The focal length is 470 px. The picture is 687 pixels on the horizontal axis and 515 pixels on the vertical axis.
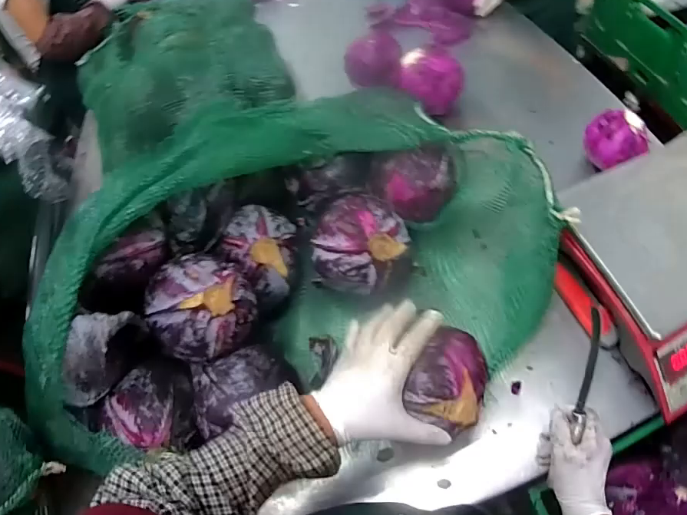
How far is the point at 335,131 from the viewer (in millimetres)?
623

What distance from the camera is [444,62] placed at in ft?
2.338

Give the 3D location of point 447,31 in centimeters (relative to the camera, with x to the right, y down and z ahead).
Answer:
(21.9, -50.2, 93.9)

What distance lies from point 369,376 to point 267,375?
0.139 m

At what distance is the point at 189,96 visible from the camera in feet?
2.453

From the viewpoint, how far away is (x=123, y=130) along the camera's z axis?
70.0cm

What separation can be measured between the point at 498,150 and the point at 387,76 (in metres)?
0.320

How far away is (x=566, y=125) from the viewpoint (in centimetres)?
109.5

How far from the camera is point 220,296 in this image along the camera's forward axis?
0.477 m

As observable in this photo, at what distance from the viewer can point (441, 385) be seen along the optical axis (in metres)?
0.418

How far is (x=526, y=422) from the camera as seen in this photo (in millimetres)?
491

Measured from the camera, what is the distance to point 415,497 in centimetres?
47.5

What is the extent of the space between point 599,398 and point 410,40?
2.425ft

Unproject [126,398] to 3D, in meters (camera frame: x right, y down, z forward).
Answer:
(-0.247, 0.156, 0.472)

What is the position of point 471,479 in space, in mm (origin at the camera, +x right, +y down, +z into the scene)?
(135, 250, 470)
